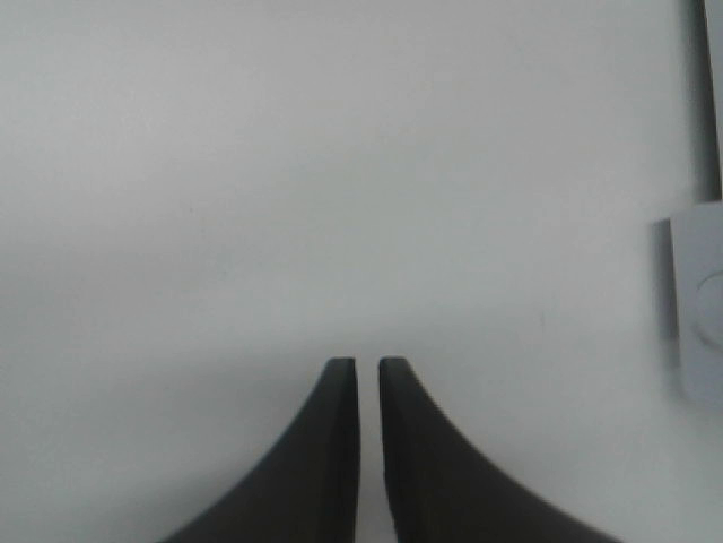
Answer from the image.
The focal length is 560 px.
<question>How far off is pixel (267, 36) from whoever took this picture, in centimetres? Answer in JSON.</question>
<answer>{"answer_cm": 24.3}</answer>
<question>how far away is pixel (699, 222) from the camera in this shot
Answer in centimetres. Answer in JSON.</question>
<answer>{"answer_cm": 26.2}</answer>
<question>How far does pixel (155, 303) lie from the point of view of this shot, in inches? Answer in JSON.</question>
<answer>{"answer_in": 9.1}</answer>
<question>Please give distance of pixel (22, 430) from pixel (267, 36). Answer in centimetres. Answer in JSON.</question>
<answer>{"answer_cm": 18.5}</answer>
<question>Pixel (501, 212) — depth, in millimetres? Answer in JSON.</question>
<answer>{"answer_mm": 270}</answer>
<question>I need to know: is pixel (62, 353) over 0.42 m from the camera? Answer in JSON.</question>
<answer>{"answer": false}</answer>
